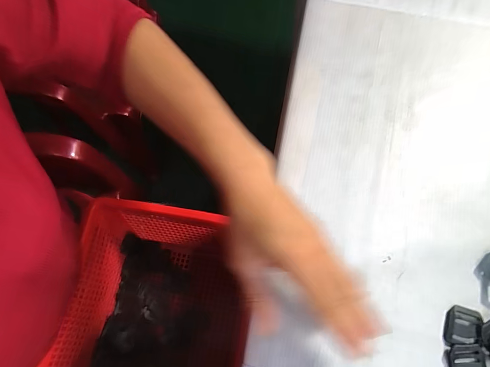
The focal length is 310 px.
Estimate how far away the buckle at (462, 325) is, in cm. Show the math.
Opposite edges: (460, 306), (460, 345)
True size ≈ 3.5 cm
Size in pixels = 345 - 306 = 39 px
Distance from the camera = focal length · true size / size in pixels = 310 · 3.5 / 39 = 27.8 cm
